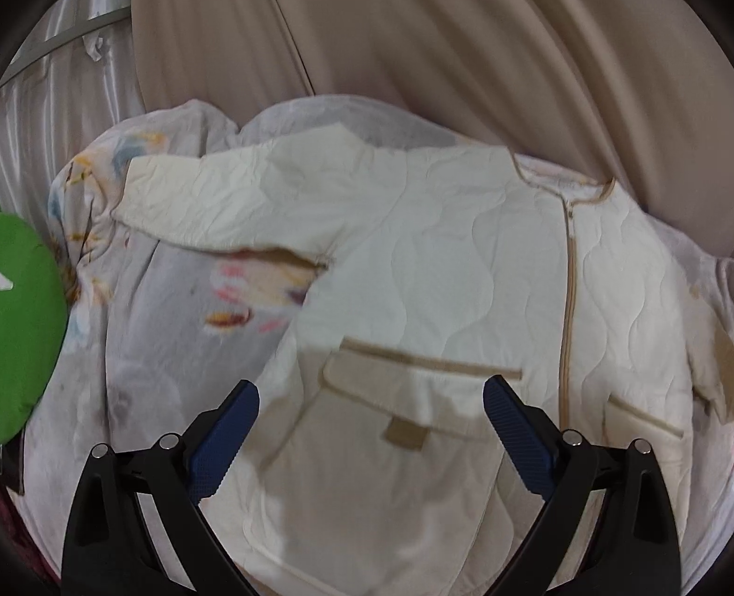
<question>I want to know how far point (289,72) is from the camera. (Unit: centimetres)</question>
<answer>I'd say 37.1cm.</answer>
<question>Estimate the true distance between the grey printed blanket at pixel (173,329) and the flap pocket at pixel (416,395). (Unit: centimetres)</question>
<answer>Looks like 24.8cm.</answer>
<question>What is the distance between the camera and point (386,409) in centimetres?</question>
<answer>21.1cm or so.</answer>
<question>Okay, the flap pocket at pixel (416,395) versus the beige curtain at pixel (440,63): which one's closer to the camera?</question>
<answer>The closer one is the flap pocket.</answer>
<question>Tell me the distance between the camera and the grey printed blanket at pixel (173,329). (Unit: centimetres)</question>
<answer>Estimated at 25.2cm.</answer>
